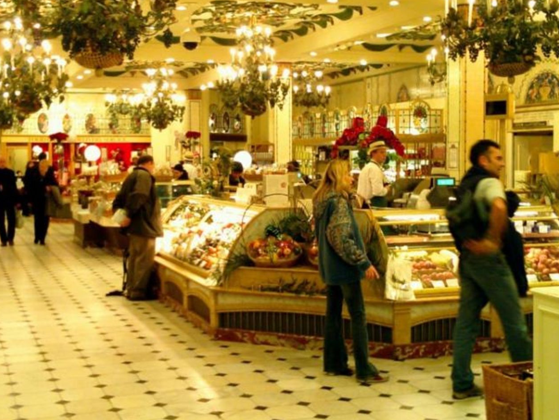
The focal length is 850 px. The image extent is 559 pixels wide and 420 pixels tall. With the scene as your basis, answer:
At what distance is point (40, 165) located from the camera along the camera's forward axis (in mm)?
18215

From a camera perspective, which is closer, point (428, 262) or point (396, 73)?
point (428, 262)

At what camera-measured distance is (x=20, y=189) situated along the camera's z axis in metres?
23.5

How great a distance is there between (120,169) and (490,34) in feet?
45.5

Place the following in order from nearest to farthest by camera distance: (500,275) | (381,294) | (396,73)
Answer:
(500,275), (381,294), (396,73)

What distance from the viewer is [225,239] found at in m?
8.11

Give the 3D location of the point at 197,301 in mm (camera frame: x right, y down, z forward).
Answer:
(-781, 871, 8095)

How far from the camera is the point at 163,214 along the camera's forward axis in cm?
1046

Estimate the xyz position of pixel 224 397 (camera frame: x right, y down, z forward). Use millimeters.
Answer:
(-373, 1268, 5759)

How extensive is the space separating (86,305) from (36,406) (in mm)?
3804

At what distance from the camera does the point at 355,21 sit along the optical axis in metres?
15.8

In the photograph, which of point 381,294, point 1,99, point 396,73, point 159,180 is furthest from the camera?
point 396,73

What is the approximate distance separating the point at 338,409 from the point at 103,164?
14874mm

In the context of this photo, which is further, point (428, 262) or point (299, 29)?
point (299, 29)

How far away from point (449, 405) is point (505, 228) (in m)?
1.20

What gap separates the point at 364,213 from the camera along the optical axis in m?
6.86

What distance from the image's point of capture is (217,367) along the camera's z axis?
656cm

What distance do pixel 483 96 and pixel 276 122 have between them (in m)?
9.28

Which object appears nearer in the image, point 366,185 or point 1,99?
point 366,185

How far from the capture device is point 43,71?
45.3 ft

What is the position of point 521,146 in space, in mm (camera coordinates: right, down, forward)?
(5278, -1378, 18573)

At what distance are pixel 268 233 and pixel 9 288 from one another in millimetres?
4668

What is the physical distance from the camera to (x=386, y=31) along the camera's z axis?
15.4 meters
